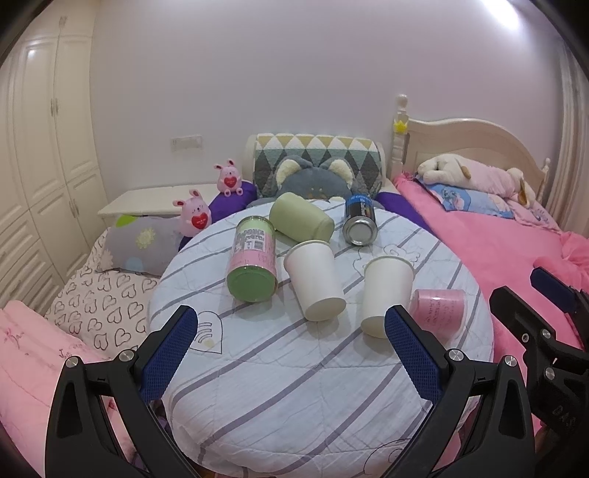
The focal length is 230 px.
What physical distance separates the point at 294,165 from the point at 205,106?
69.3cm

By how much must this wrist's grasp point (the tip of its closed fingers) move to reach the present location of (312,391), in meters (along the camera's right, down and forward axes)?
(0.023, 0.116, 0.062)

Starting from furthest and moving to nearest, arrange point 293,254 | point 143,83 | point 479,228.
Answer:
point 143,83, point 479,228, point 293,254

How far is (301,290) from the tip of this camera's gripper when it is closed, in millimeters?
139

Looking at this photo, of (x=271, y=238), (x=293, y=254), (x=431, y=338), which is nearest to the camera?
(x=431, y=338)

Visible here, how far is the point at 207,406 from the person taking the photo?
171mm

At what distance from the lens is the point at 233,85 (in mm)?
1026

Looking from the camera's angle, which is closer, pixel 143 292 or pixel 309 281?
pixel 309 281

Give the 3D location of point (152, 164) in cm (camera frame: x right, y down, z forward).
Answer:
(-96.1, -54.6, 131.9)

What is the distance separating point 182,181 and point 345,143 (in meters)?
1.074

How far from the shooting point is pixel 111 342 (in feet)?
1.980

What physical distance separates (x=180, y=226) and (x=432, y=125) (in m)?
1.384

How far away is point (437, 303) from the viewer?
219 millimetres

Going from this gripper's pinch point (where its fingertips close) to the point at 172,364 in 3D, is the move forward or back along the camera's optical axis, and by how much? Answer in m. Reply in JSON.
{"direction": "back", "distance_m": 0.053}

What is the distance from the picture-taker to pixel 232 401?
0.180 metres

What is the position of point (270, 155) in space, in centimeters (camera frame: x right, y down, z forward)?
(-10.0, -43.5, 108.6)

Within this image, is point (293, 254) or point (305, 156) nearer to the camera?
point (293, 254)

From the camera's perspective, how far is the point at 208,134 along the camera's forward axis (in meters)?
1.207

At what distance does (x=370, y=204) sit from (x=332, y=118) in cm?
91.7

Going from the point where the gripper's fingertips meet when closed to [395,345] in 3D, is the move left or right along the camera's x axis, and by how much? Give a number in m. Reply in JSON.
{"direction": "right", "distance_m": 0.051}

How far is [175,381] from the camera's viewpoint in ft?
0.620

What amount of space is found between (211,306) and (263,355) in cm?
10.2

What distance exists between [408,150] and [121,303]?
169.5cm

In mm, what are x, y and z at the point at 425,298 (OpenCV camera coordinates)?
(161, 66, 228)

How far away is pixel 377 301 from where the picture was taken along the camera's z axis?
23.6 centimetres

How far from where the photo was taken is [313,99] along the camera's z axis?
1.060 metres
